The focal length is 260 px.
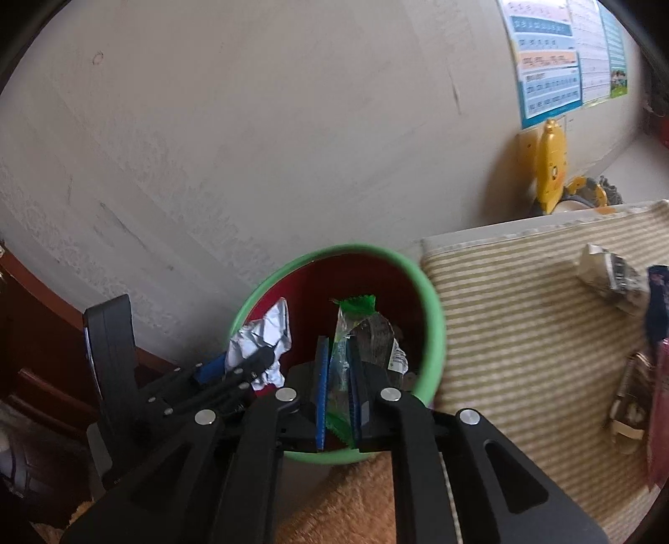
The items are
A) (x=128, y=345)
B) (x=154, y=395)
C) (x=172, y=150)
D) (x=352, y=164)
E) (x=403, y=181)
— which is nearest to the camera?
(x=128, y=345)

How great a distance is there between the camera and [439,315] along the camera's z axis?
199 millimetres

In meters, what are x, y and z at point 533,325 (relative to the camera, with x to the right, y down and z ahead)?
(0.183, 0.040, 0.183)

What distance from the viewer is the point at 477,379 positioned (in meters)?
0.185

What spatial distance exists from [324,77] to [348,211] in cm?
23.5

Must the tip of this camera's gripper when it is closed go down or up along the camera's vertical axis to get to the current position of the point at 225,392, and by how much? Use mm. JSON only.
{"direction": "down", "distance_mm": 36}

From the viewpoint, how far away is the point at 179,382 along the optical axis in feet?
0.573

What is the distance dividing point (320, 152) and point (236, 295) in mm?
322

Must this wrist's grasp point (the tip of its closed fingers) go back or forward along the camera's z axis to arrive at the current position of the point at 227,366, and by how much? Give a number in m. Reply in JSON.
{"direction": "forward", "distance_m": 0.077}

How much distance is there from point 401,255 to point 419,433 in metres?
0.203

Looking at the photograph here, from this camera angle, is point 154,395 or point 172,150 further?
point 172,150

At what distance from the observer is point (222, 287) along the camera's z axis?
1.555 ft

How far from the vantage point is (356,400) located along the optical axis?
0.080 meters

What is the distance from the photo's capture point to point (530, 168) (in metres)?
0.484

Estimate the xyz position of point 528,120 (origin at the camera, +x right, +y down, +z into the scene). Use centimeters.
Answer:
(44.8, -37.5, 37.9)

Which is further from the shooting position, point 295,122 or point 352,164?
point 352,164

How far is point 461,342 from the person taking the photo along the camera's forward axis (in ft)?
0.686

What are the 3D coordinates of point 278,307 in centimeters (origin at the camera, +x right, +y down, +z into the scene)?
(-5.1, 2.3, 22.8)

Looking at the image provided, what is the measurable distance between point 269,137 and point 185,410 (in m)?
0.334

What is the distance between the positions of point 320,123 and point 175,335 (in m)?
0.548

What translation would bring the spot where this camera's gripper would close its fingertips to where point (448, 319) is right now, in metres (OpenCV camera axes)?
(0.106, -0.001, 0.096)

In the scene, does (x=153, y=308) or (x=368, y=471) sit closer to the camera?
(x=368, y=471)

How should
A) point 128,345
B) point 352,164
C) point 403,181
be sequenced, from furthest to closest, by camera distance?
point 403,181 → point 352,164 → point 128,345

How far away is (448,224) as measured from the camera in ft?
1.780

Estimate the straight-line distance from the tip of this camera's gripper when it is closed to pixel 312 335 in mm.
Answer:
267

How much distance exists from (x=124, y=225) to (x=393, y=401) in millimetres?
449

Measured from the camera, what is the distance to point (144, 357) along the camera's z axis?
42.6 centimetres
